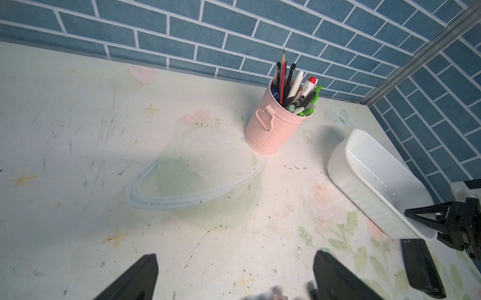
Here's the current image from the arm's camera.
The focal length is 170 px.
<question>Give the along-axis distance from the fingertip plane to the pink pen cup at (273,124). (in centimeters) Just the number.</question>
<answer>23.4</answer>
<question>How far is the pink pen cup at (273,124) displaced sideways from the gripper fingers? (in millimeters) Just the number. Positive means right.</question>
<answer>68</answer>
